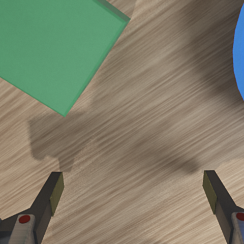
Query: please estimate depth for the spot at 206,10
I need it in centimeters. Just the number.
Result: 12.9
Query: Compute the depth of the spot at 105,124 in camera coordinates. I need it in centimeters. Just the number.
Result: 15.3
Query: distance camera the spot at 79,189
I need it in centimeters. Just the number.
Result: 17.0
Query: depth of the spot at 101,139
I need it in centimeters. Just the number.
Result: 15.6
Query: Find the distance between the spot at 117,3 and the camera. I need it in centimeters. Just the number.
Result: 13.0
